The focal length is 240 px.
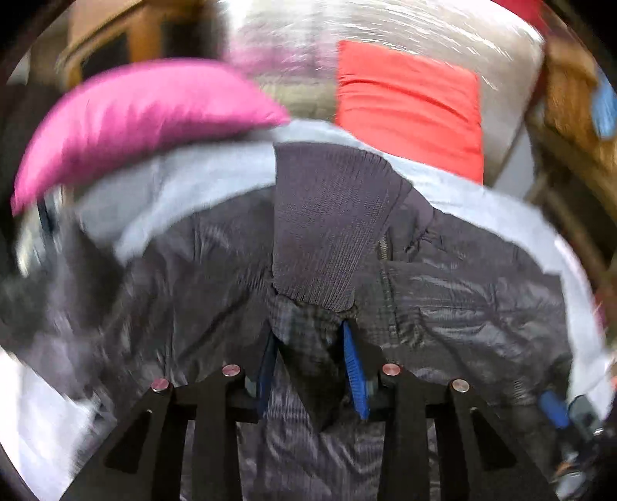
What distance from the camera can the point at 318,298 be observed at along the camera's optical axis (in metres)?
0.11

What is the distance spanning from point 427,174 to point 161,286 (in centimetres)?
43.5

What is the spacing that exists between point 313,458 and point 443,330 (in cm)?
14.6

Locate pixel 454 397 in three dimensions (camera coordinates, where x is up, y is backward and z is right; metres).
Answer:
(-0.043, -0.057, 0.047)

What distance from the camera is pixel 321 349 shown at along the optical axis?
0.344ft

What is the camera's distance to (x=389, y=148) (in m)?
0.45

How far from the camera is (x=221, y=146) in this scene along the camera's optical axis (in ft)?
0.93

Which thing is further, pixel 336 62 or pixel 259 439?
pixel 336 62

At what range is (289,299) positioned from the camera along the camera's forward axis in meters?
0.11

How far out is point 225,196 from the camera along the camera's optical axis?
261 mm

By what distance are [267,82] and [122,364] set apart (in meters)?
0.80

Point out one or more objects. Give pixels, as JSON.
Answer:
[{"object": "ribbed knit cuff", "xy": [324, 227]}]

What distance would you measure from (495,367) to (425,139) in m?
0.47

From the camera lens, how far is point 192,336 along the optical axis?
0.17 m

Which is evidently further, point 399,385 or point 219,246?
point 219,246

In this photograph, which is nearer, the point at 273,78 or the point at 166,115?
the point at 166,115

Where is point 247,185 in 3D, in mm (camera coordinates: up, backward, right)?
(92, -268, -73)

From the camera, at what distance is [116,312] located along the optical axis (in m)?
0.16
